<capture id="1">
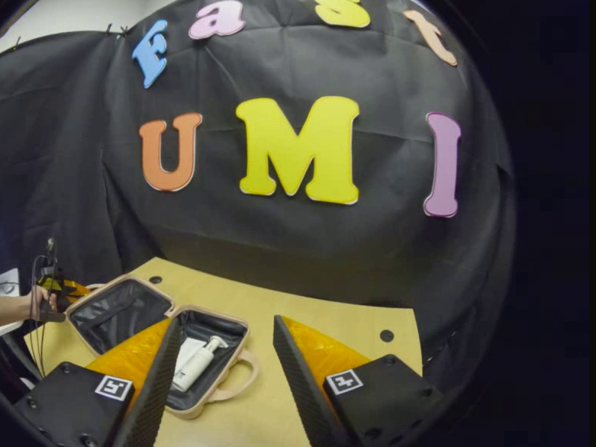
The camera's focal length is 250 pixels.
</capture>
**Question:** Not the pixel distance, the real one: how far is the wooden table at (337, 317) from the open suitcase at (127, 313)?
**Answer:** Straight line: 63.4 centimeters.

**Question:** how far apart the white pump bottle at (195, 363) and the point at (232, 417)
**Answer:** Straight line: 16.7 centimeters.

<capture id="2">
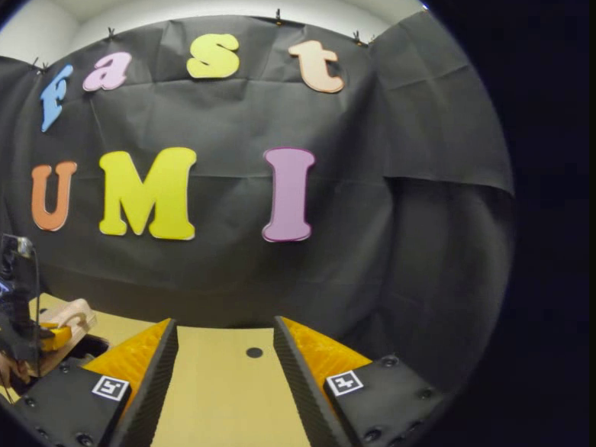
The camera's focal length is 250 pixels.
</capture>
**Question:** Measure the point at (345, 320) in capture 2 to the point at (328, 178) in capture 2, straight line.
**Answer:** roughly 64.6 centimeters

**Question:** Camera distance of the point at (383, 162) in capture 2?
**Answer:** Approximately 97.8 centimeters.

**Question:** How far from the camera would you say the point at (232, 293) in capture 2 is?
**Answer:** 79.7 centimeters.

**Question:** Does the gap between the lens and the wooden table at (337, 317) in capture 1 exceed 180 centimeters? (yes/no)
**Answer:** no

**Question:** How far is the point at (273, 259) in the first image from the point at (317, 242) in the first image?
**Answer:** About 17.8 centimeters apart.

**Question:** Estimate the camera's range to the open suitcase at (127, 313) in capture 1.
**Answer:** Somewhere near 53.1 centimeters.

